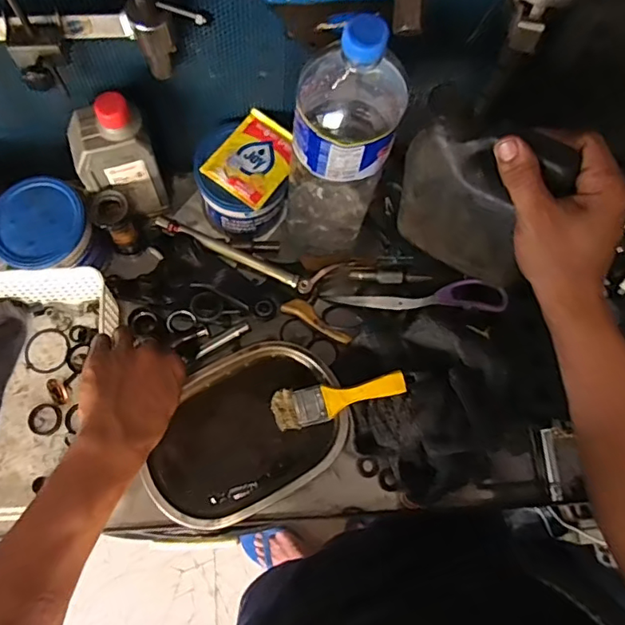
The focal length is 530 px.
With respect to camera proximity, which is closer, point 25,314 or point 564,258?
point 564,258

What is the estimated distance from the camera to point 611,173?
39.8cm

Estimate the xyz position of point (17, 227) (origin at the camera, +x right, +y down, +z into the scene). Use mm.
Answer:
(-307, -89, 518)

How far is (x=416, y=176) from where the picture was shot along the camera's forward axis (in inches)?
18.96

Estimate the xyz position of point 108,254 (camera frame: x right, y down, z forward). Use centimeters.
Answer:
(-24.4, -6.9, 60.3)

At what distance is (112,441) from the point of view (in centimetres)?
39.8

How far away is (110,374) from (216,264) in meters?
0.219

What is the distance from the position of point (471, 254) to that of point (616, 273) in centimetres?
18.1

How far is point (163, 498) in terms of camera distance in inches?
20.68

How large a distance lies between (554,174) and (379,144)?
0.131 m

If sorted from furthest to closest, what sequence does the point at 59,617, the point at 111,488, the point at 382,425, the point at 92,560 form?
1. the point at 92,560
2. the point at 382,425
3. the point at 111,488
4. the point at 59,617

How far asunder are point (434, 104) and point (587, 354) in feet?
0.732

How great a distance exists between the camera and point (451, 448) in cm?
52.0

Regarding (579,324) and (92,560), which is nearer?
(579,324)

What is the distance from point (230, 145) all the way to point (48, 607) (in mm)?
453

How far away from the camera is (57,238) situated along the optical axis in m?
0.524

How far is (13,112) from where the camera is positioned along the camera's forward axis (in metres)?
0.529

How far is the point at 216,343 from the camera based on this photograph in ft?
1.909

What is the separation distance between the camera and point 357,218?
642mm

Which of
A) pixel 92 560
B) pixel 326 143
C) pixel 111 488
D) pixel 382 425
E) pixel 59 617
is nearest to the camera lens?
pixel 59 617

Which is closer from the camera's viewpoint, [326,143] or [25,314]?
[326,143]

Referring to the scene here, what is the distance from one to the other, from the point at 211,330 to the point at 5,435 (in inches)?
9.91

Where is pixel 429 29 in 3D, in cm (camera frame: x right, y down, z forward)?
(11.0, -27.1, 52.2)
